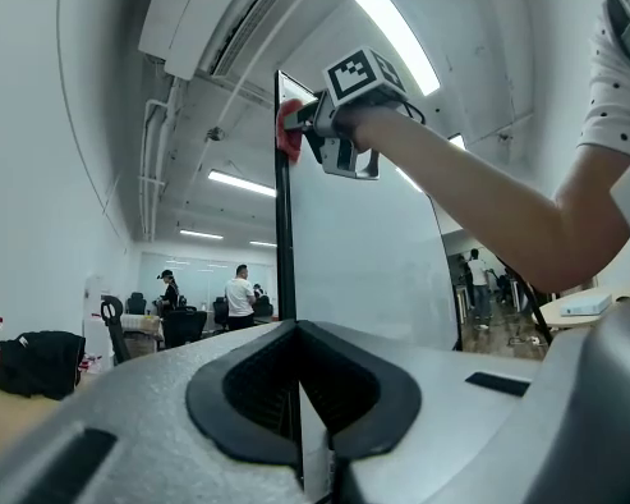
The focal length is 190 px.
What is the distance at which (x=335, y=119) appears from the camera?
0.663 feet

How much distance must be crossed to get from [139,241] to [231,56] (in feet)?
16.50

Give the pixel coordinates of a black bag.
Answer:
(38, 362)

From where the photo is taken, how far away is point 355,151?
0.778ft

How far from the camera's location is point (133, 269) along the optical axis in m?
3.69

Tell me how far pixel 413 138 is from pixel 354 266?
241 mm

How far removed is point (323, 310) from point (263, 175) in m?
3.92

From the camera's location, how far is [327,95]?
0.648 ft

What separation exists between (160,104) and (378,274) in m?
2.11

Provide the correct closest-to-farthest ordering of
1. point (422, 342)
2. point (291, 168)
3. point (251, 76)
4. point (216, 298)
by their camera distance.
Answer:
point (291, 168) < point (422, 342) < point (251, 76) < point (216, 298)

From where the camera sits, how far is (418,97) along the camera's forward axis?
1.95m

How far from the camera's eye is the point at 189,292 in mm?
4204

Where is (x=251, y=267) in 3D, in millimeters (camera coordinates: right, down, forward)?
(-1686, 449, 4977)

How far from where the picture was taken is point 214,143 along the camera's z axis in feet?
8.53

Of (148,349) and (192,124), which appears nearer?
(192,124)

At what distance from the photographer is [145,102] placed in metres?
1.39

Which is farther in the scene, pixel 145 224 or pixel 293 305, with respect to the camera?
pixel 145 224

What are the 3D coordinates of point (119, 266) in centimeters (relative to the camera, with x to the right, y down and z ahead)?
(-388.5, 43.8, 279.5)
